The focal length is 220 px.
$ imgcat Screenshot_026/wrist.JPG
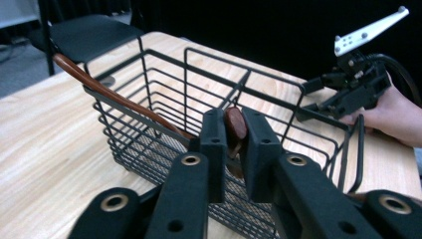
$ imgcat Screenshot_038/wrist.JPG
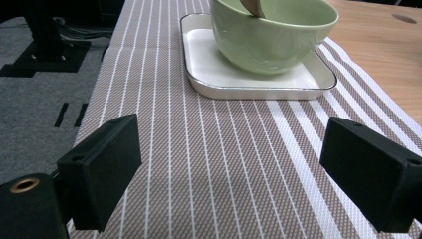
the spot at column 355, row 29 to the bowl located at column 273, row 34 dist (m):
0.30
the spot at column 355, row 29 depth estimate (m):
0.37
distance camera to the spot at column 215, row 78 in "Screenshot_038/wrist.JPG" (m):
0.21
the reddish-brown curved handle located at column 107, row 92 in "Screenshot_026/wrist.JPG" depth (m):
0.17
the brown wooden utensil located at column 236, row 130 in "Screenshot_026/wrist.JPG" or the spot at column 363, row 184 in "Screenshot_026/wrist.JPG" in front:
brown wooden utensil located at column 236, row 130 in "Screenshot_026/wrist.JPG"
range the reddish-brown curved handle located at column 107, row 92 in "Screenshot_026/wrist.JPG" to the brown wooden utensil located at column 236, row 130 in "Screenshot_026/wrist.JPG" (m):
0.13
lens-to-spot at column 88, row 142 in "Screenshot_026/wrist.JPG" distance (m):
0.29
